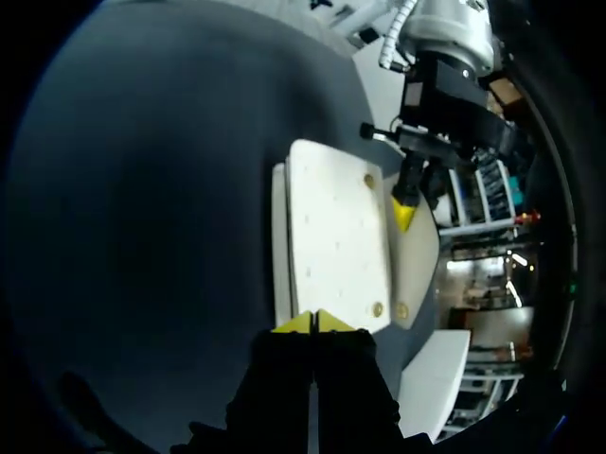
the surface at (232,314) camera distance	169 mm
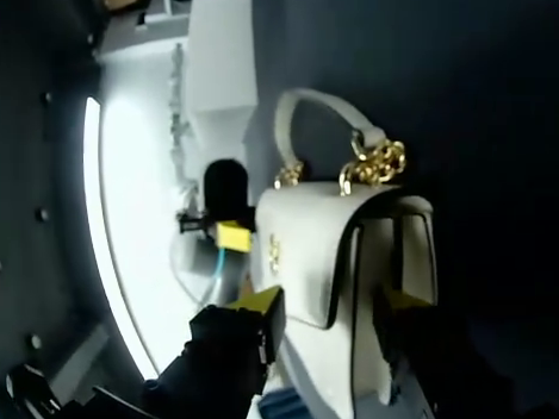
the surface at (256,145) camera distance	531 mm
